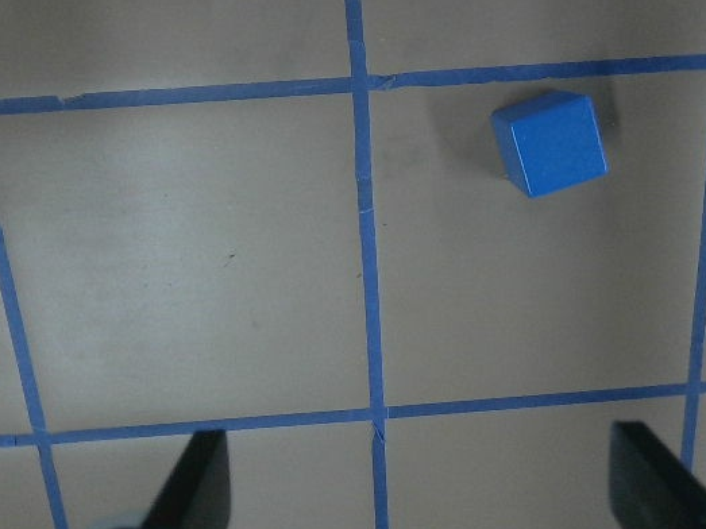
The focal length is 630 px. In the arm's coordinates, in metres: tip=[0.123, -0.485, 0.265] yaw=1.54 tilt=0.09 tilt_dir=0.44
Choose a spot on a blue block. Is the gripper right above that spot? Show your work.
Blue block: pixel (550, 145)
Spot straight below the gripper: (370, 222)
Gap right in the image ≈ 0.102 m
Gap up in the image ≈ 0.054 m
Image right, in the arm's axes = (cos(yaw), sin(yaw)) = (cos(1.54), sin(1.54)) = (0.031, 1.000)
Image up, in the arm's axes = (-sin(yaw), cos(yaw)) = (-1.000, 0.031)
Move = gap right × image right + gap up × image up = 0.102 × (0.031, 1.000) + 0.054 × (-1.000, 0.031) = (-0.051, 0.104) m
Goal = tip + move = (0.123, -0.485) + (-0.051, 0.104) = (0.072, -0.381) m
Length of the move = √((-0.051)² + 0.104²) = 0.116 m
Lined up (within 0.02 m)? 0.116 ≥ 0.02, so no
